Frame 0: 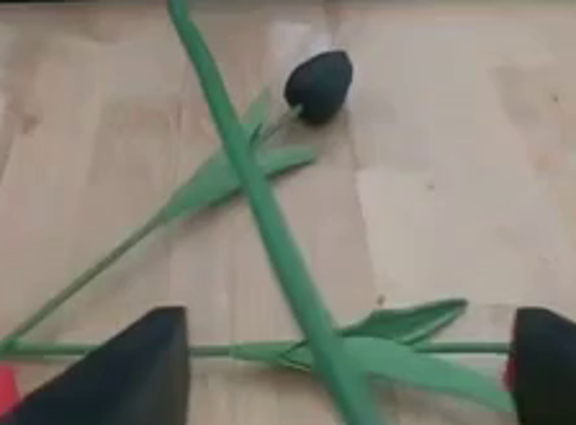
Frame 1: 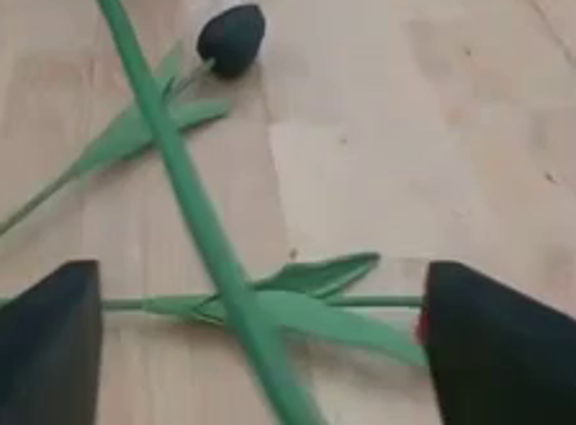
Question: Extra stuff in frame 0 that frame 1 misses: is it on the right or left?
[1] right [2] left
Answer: 2

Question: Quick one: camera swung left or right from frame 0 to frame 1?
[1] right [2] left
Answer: 1

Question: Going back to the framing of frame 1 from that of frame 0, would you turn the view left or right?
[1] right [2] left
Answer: 1

